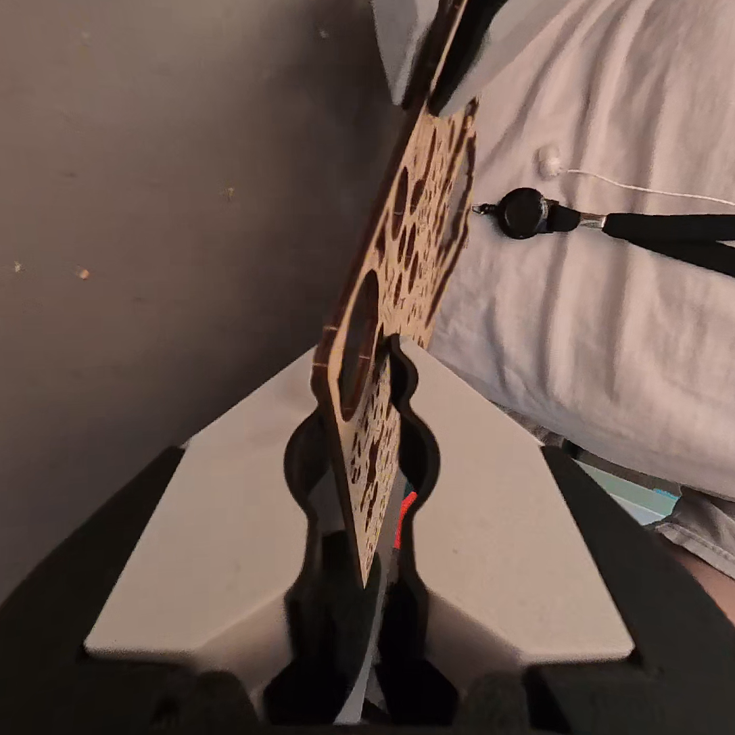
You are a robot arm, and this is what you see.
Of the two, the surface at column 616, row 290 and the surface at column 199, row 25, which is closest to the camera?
surface at column 199, row 25
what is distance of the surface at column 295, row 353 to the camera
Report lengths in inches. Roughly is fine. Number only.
8
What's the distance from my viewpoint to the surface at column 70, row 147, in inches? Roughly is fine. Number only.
4
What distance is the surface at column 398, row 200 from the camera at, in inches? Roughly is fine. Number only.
5
